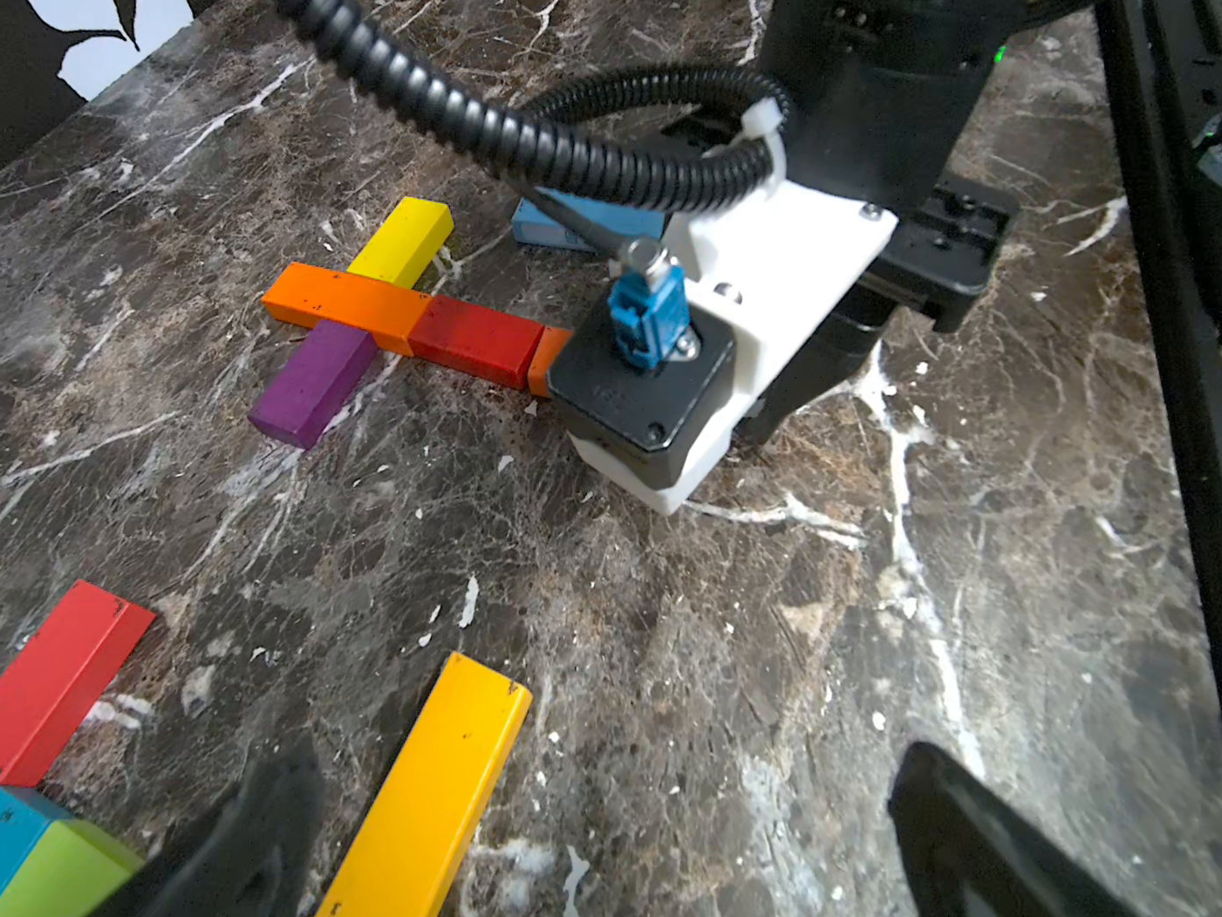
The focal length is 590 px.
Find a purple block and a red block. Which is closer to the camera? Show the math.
Purple block: at (315, 385), depth ≈ 27.0 cm
Red block: at (36, 705), depth ≈ 20.4 cm
Depths: 20.4 < 27.0
Answer: red block
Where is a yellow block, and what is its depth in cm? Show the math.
Position in the image: (385, 898)
Edge pixels: (369, 812), (461, 859)
Size in pixels = √((461 - 369)² + (859 - 812)²) = 103 px
Physical size ≈ 3.1 cm
Distance from the camera = focal length × physical size / size in pixels = 590 × 3.1 / 103 = 17.8 cm
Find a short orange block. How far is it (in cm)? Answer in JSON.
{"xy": [315, 294], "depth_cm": 30.1}
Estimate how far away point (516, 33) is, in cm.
45.6
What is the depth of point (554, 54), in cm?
43.3
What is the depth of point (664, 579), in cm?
22.3
